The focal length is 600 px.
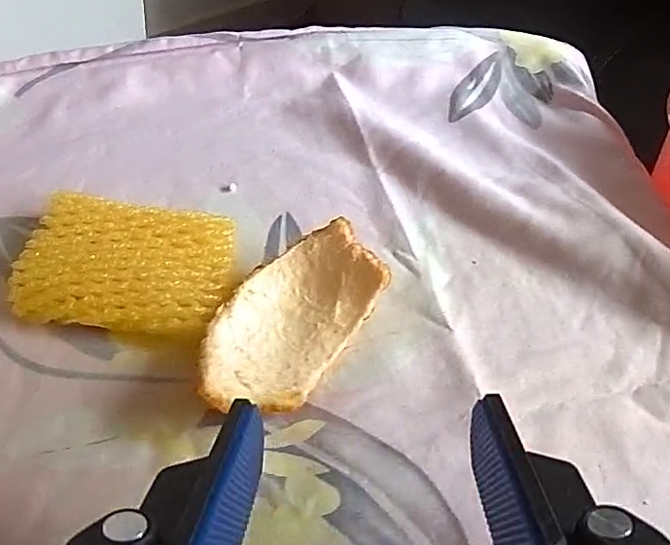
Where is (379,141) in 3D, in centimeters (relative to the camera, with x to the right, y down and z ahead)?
(2.0, -6.0, 27.1)

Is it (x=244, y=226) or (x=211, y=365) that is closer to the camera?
(x=211, y=365)

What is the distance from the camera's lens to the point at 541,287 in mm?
231

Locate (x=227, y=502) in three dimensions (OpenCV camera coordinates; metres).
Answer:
(-0.018, 0.039, 0.095)

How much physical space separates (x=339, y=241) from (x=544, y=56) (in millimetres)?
199

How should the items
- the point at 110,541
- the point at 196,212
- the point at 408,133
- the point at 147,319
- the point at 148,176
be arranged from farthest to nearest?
1. the point at 408,133
2. the point at 148,176
3. the point at 196,212
4. the point at 147,319
5. the point at 110,541

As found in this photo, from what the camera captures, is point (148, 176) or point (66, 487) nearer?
point (66, 487)

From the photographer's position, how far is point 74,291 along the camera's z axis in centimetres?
19.3

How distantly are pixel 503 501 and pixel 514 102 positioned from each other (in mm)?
263

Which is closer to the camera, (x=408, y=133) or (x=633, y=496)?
(x=633, y=496)

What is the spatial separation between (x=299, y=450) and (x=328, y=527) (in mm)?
27

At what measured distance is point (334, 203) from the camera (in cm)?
25.1

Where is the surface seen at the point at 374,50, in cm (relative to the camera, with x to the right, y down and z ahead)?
(2.0, -11.8, 30.2)

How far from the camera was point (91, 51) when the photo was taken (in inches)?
11.28

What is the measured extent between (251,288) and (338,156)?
0.092 m

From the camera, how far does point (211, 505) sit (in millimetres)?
88

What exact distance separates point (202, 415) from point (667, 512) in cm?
15.9

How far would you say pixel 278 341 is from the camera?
0.201 m

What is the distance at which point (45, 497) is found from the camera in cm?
16.0

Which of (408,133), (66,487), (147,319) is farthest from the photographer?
(408,133)

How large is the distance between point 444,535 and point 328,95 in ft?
0.691

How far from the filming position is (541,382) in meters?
0.202

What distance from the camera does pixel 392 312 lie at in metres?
0.218
